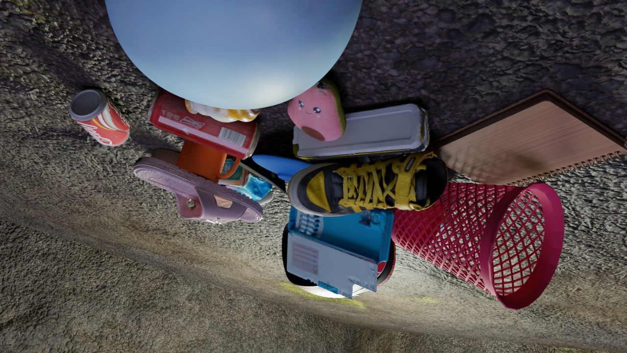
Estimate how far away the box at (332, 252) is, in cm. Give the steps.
Opposite edges: (282, 252), (395, 252)
Physical span ≈ 21.0 cm
Span in the image = 395 - 282 = 113 px
Focal length ≈ 450 px
Distance from the camera = focal length · physical span / span in the image = 450 · 21.0 / 113 = 83.6 cm
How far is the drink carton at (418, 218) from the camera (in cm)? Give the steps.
Opposite edges: (394, 218), (444, 216)
Physical span ≈ 10.2 cm
Span in the image = √((444 - 394)² + (218 - 216)²) = 50 px
Distance from the camera = focal length · physical span / span in the image = 450 · 10.2 / 50 = 91.8 cm
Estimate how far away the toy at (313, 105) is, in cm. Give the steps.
Opposite edges: (305, 90), (337, 139)
Physical span ≈ 7.9 cm
Span in the image = √((337 - 305)² + (139 - 90)²) = 59 px
Distance from the camera = focal length · physical span / span in the image = 450 · 7.9 / 59 = 60.3 cm
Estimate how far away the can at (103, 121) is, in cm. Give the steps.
Opposite edges: (76, 94), (124, 142)
Physical span ≈ 11.8 cm
Span in the image = √((124 - 76)² + (142 - 94)²) = 68 px
Distance from the camera = focal length · physical span / span in the image = 450 · 11.8 / 68 = 78.1 cm
